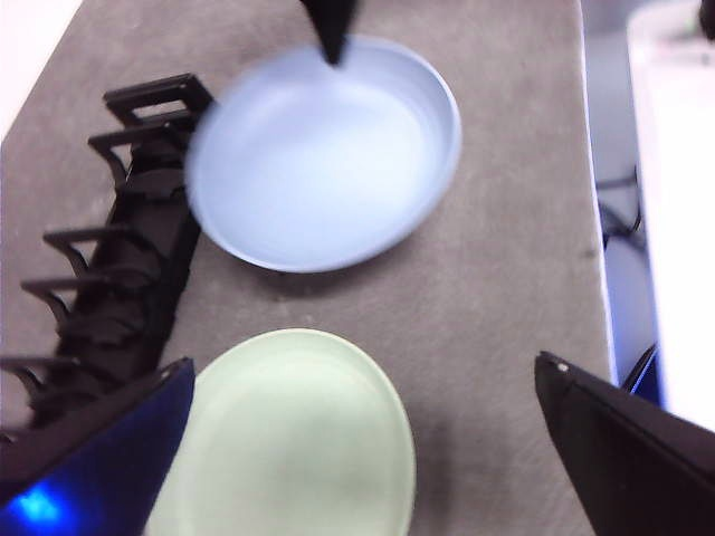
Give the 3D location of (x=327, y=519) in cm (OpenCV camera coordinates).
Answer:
(-2.5, 16.5, 33.4)

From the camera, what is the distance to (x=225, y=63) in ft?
2.074

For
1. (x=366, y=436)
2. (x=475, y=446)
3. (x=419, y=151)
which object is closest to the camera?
(x=475, y=446)

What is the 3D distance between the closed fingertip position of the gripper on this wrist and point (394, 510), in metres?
0.228

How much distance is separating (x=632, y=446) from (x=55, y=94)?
0.887 m

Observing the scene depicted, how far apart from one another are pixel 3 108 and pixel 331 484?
0.760m

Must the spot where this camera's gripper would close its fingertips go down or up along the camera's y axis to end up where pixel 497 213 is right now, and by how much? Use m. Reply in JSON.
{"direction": "up", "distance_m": 0.072}

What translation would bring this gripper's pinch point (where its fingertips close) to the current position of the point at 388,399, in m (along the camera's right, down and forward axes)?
(0.014, 0.057, 0.214)

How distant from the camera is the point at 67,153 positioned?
665 millimetres

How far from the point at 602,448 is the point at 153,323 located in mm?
428

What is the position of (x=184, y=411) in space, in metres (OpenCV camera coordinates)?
(-0.036, 0.029, 0.102)

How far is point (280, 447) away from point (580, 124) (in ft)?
1.110

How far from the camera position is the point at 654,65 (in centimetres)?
40.7

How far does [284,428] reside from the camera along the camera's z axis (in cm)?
37.4

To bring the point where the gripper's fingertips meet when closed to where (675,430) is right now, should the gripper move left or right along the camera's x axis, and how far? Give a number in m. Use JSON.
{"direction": "right", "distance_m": 0.043}

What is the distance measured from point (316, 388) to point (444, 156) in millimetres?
208

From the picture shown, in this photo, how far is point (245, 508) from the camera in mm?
97

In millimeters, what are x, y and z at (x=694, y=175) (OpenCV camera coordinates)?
(228, -65, 354)

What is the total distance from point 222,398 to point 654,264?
1.064 feet

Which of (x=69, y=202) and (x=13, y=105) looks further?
(x=13, y=105)

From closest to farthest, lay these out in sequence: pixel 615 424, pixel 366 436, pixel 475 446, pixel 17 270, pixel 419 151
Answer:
pixel 615 424 < pixel 475 446 < pixel 366 436 < pixel 419 151 < pixel 17 270

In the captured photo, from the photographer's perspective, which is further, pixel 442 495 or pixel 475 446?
pixel 442 495

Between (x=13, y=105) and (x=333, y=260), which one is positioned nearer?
(x=333, y=260)

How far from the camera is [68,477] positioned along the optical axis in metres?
0.057

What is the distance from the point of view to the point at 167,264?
0.465 m

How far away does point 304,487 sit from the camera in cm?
35.0

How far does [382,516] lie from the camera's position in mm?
320
